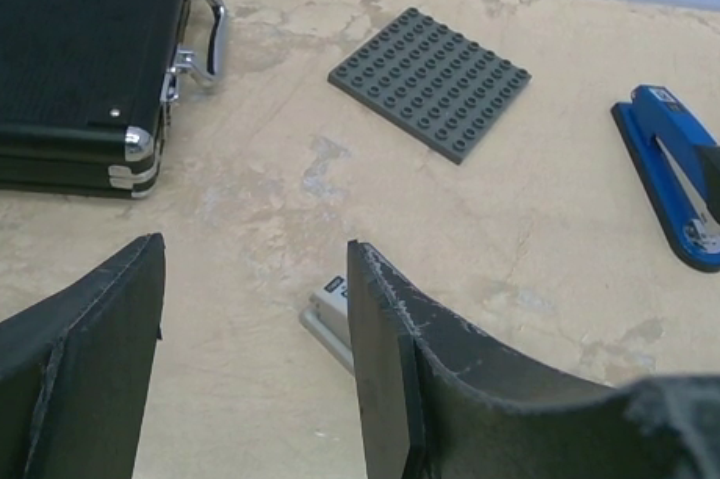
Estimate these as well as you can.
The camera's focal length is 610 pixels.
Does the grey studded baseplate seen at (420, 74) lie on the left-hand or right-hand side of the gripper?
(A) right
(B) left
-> (A) right
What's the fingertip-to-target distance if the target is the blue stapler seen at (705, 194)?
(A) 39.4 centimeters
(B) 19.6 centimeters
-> (A) 39.4 centimeters
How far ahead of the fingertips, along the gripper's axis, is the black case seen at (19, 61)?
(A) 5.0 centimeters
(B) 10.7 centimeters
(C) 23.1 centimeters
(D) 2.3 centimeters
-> (C) 23.1 centimeters
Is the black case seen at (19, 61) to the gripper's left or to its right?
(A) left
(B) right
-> (A) left
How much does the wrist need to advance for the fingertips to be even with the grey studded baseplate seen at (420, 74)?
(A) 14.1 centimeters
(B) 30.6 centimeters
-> (B) 30.6 centimeters
